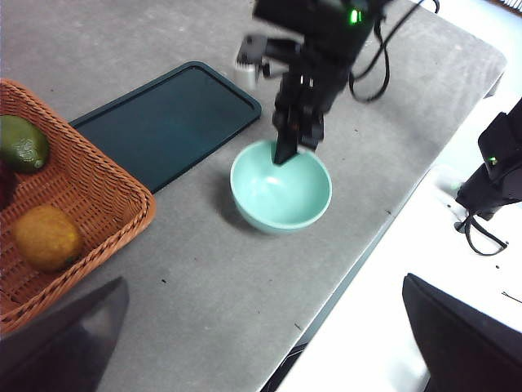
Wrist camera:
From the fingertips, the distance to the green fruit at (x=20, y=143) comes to 415 mm.
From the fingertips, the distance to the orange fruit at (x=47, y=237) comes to 324 mm.
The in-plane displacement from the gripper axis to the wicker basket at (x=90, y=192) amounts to 211 mm left and 80 mm down.
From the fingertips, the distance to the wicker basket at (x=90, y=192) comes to 385 mm.
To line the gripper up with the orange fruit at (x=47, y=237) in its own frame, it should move 216 mm left and 94 mm down.
